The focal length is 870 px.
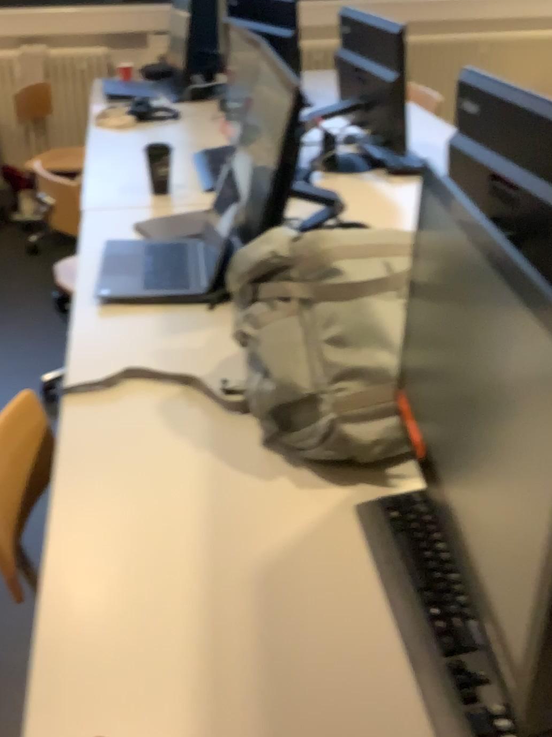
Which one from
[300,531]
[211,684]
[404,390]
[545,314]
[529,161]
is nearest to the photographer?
[545,314]

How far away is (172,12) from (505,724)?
4.36m

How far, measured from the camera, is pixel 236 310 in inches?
56.5

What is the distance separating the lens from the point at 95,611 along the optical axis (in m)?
1.06

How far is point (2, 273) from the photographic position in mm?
3971

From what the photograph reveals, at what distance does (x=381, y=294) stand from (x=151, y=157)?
4.80 feet

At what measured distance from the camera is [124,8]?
4532 mm

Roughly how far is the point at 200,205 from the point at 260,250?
3.87ft

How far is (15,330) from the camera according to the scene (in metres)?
3.42

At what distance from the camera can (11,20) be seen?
4.39 m

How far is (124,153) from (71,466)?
70.1 inches

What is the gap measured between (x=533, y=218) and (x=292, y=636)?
92cm

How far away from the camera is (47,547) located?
118 centimetres

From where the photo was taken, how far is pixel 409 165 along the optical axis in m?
2.63

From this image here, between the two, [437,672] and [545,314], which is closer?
[545,314]

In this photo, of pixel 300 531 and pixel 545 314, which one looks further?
pixel 300 531

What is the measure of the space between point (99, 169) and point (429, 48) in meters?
2.75

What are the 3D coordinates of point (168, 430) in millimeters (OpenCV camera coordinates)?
(-177, 102, 1425)

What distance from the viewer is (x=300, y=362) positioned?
133 centimetres

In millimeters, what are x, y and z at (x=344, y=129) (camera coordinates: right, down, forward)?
(257, -891, 3194)

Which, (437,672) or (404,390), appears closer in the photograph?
(437,672)

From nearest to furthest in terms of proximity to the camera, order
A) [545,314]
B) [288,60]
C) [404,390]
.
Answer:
[545,314] → [404,390] → [288,60]

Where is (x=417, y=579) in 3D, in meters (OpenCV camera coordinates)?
(0.17, 0.26, 1.09)
